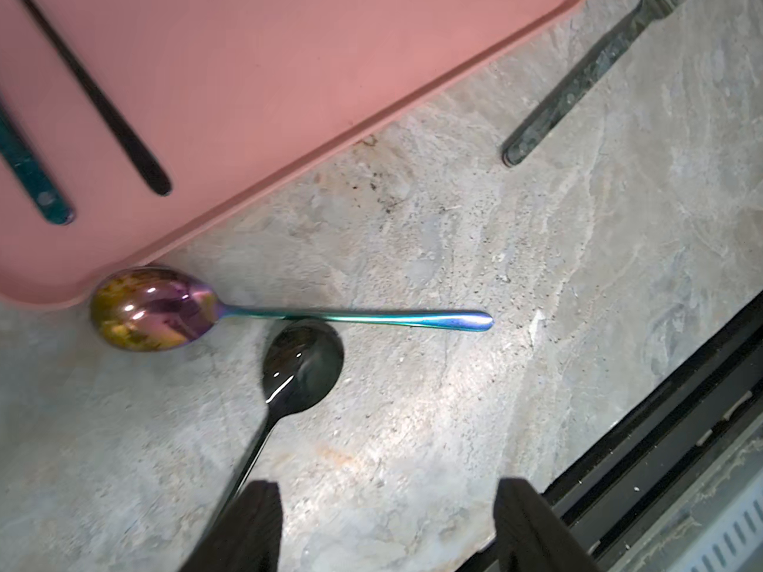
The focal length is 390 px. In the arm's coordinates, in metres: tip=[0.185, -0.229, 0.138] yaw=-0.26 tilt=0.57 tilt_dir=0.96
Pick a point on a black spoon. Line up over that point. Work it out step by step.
Black spoon: at (303, 365)
Going straight down, the gripper lands at: (339, 383)
Gap right in the picture ≈ -0.020 m
Gap up in the picture ≈ 0.013 m
Picture right, in the arm's axes = (cos(yaw), sin(yaw)) = (cos(-0.26), sin(-0.26)) = (0.966, -0.257)
Picture up, in the arm's axes = (-sin(yaw), cos(yaw)) = (0.257, 0.966)
Move = gap right × picture right + gap up × picture up = -0.020 × (0.966, -0.257) + 0.013 × (0.257, 0.966) = (-0.016, 0.018) m
New position = tip + move = (0.185, -0.229) + (-0.016, 0.018) = (0.169, -0.211) m
Distance to move = √((-0.016)² + 0.018²) = 0.024 m
Lined up to begin with (within 0.02 m)? 0.024 ≥ 0.02, so no
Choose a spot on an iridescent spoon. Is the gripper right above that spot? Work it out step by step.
Iridescent spoon: at (154, 308)
Going straight down, the gripper lands at: (339, 383)
Gap right in the picture ≈ -0.088 m
Gap up in the picture ≈ 0.041 m
Picture right, in the arm's axes = (cos(yaw), sin(yaw)) = (cos(-0.26), sin(-0.26)) = (0.966, -0.257)
Picture up, in the arm's axes = (-sin(yaw), cos(yaw)) = (0.257, 0.966)
Move = gap right × picture right + gap up × picture up = -0.088 × (0.966, -0.257) + 0.041 × (0.257, 0.966) = (-0.074, 0.062) m
New position = tip + move = (0.185, -0.229) + (-0.074, 0.062) = (0.111, -0.167) m
Distance to move = √((-0.074)² + 0.062²) = 0.097 m
Lined up (within 0.02 m)? 0.097 ≥ 0.02, so no
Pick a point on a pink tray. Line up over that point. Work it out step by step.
Pink tray: at (260, 35)
Going straight down, the gripper lands at: (339, 383)
Gap right in the picture ≈ -0.044 m
Gap up in the picture ≈ 0.181 m
Picture right, in the arm's axes = (cos(yaw), sin(yaw)) = (cos(-0.26), sin(-0.26)) = (0.966, -0.257)
Picture up, in the arm's axes = (-sin(yaw), cos(yaw)) = (0.257, 0.966)
Move = gap right × picture right + gap up × picture up = -0.044 × (0.966, -0.257) + 0.181 × (0.257, 0.966) = (0.004, 0.186) m
New position = tip + move = (0.185, -0.229) + (0.004, 0.186) = (0.189, -0.043) m
Distance to move = √(0.004² + 0.186²) = 0.186 m
Lined up to begin with (within 0.02 m)? 0.186 ≥ 0.02, so no
